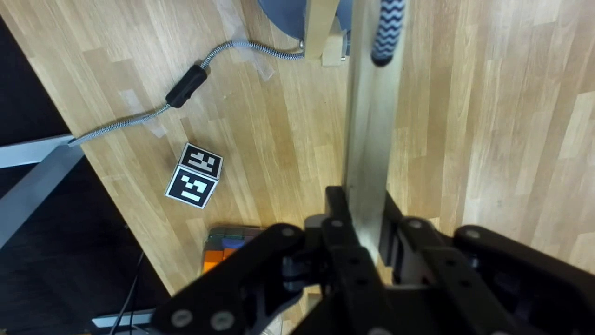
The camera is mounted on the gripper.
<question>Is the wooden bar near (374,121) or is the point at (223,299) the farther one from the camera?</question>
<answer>the wooden bar near (374,121)</answer>
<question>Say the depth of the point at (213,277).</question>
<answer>around 3.8 inches</answer>
